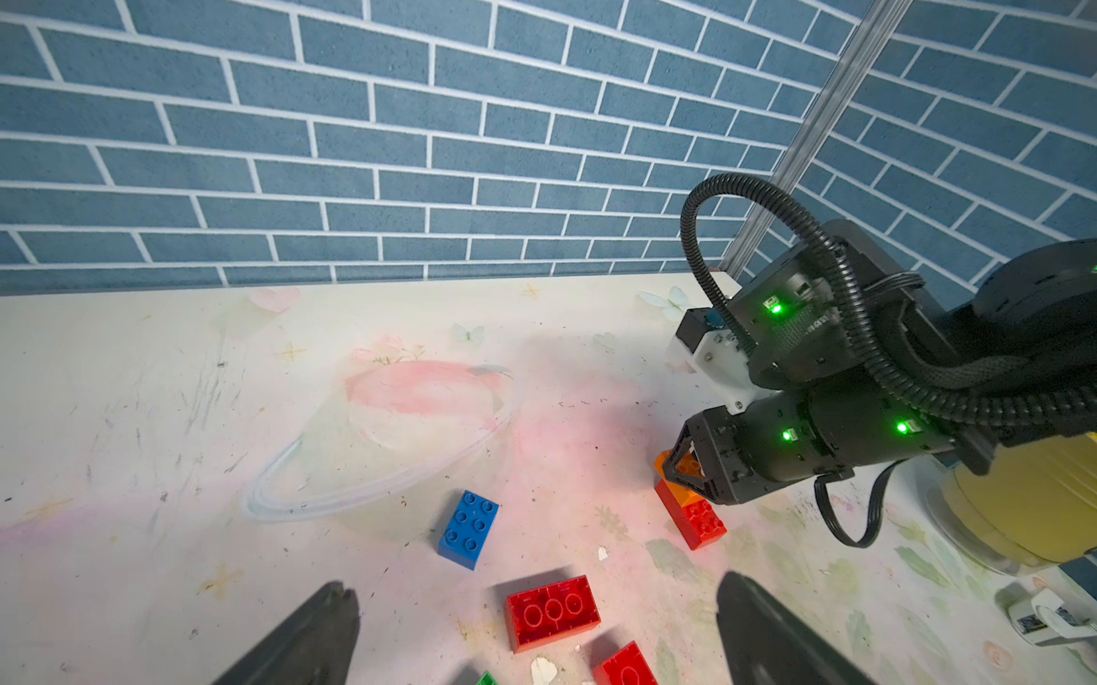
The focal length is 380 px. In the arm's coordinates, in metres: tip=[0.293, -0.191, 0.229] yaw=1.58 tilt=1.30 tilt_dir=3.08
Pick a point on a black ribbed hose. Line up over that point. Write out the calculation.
Black ribbed hose: at (943, 401)
Where the gripper would land: below the picture
Error right in the picture ≈ 0.175 m
Error up in the picture ≈ 0.076 m
Picture right, in the arm's axes = (cos(yaw), sin(yaw)) = (cos(1.58), sin(1.58)) = (-0.009, 1.000)
Picture up, in the arm's axes = (-sin(yaw), cos(yaw)) = (-1.000, -0.009)
Move = error right · picture right + error up · picture up = 0.175 · (-0.009, 1.000) + 0.076 · (-1.000, -0.009) = (-0.078, 0.174) m
Target = tip + move = (0.293, -0.191) + (-0.078, 0.174) = (0.215, -0.017) m
Distance to move = √((-0.078)² + 0.174²) = 0.191 m
Lined up already (within 0.02 m)? 0.191 ≥ 0.02, so no
